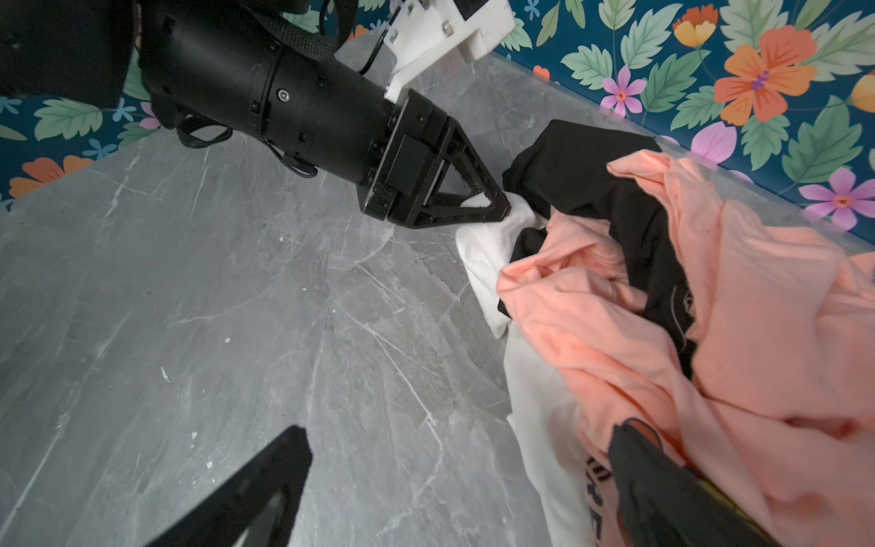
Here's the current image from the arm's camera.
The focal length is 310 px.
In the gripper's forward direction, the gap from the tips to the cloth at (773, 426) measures 0.8 inches.
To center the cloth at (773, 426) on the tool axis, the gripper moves 5.0 inches to the right and 0.9 inches down.
